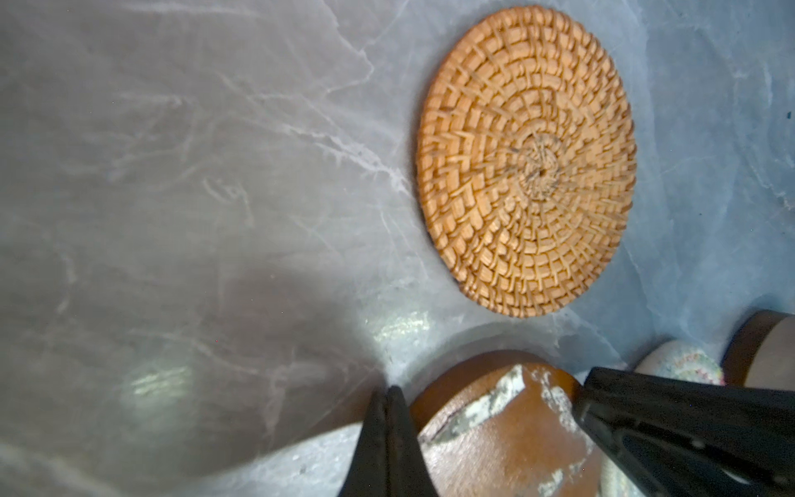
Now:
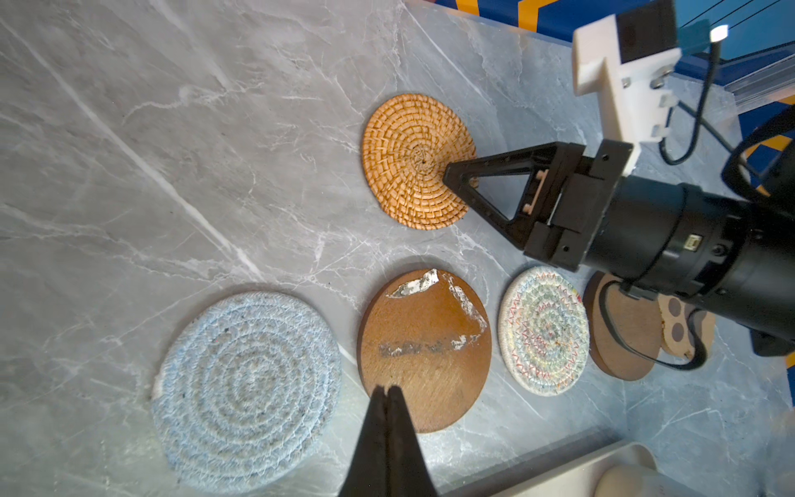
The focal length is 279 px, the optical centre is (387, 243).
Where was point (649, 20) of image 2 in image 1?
moved
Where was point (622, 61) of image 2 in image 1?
out of view
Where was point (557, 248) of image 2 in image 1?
moved
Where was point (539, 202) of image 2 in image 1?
moved
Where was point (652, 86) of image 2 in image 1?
moved
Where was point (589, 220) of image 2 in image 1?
moved
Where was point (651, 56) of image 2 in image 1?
moved
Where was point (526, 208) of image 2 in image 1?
moved
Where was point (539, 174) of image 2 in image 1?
moved
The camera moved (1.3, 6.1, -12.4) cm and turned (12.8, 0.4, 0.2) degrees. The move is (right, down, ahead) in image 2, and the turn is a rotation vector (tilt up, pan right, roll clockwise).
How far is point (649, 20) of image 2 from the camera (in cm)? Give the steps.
In image 1: it moved, so can't triangulate
Depth by eye: about 15.3 cm
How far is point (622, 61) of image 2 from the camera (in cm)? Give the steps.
In image 1: out of view, so can't triangulate
Depth by eye: about 15.9 cm
